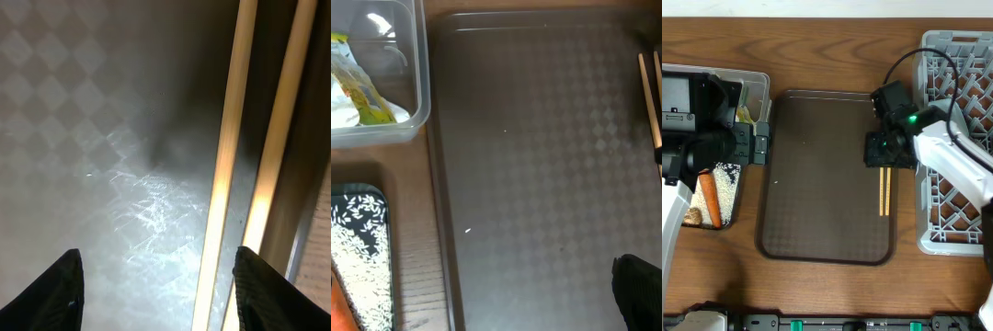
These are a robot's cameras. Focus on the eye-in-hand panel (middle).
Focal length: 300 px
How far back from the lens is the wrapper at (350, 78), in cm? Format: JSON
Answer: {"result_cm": 27.2}
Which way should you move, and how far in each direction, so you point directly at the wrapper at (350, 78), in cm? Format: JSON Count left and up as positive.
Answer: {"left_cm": 11.1, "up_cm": 2.4}
